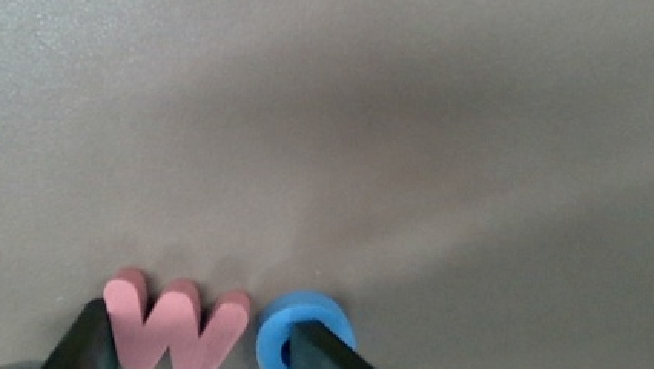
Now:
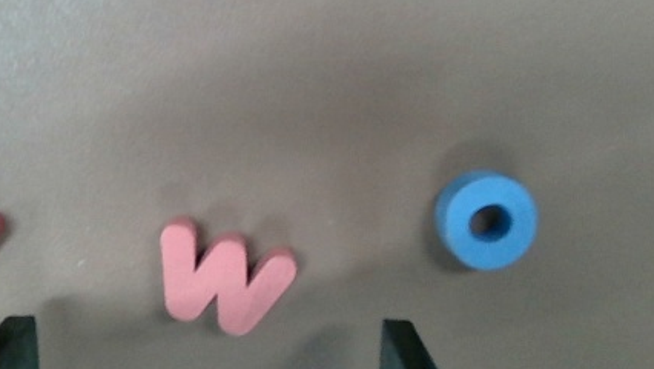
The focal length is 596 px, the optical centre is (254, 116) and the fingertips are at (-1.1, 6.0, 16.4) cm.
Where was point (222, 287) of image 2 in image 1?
[174, 338]
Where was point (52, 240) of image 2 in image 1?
[31, 275]
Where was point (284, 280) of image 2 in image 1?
[237, 328]
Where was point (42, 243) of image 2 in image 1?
[20, 277]
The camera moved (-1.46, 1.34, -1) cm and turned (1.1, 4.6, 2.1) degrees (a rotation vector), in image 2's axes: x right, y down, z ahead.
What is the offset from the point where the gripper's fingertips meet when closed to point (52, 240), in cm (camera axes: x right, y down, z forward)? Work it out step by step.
Match in image 1: (31, 275)
Lens distortion: small
Corrected for the turn = (31, 275) rotated by (-1.1, -4.6, -2.1) degrees = (-20, 302)
Shift in x = -20 - 52 = -72 px
Pixels from centre = -20 - 254 = -274 px
Depth = (focal length * move right - pixels from centre * move ahead) / shift = (596 * (-1.46) - (-274) * (-1)) / (-72) = (-870.16 - 274) / (-72) = -1144.16 / (-72) = 15.9 cm
Right of the camera = (x - centre x) * depth / focal length = (52 - 254) * 15.9 / 596 = -5.4 cm
Down from the camera = (y - centre y) * depth / focal length = (240 - 116) * 15.9 / 596 = 3.3 cm
From the fingertips = (right, down, depth) - fingertips = (-5.4, 3.3, 15.9) - (-1.1, 6.0, 16.4) = (-4.3, -2.7, -0.5) cm
Between the fingers? no
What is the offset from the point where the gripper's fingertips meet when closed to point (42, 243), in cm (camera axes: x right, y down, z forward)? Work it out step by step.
Match in image 1: (20, 277)
Lens distortion: small
Corrected for the turn = (20, 277) rotated by (-1.1, -4.6, -2.1) degrees = (-32, 305)
Shift in x = -32 - 42 = -74 px
Pixels from centre = -32 - 254 = -286 px
Depth = (focal length * move right - pixels from centre * move ahead) / shift = (596 * (-1.46) - (-286) * (-1)) / (-74) = (-870.16 - 286) / (-74) = -1156.16 / (-74) = 15.6 cm
Right of the camera = (x - centre x) * depth / focal length = (42 - 254) * 15.6 / 596 = -5.5 cm
Down from the camera = (y - centre y) * depth / focal length = (243 - 116) * 15.6 / 596 = 3.3 cm
From the fingertips = (right, down, depth) - fingertips = (-5.5, 3.3, 15.6) - (-1.1, 6.0, 16.4) = (-4.4, -2.7, -0.8) cm
Between the fingers? no
